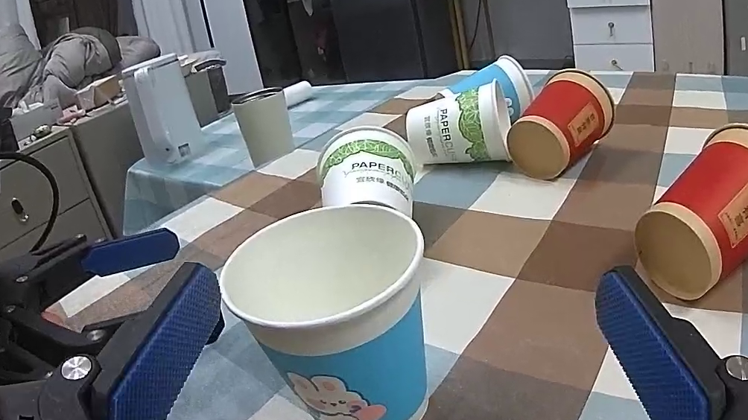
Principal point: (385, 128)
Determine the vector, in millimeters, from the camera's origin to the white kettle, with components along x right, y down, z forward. (-508, -109, 824)
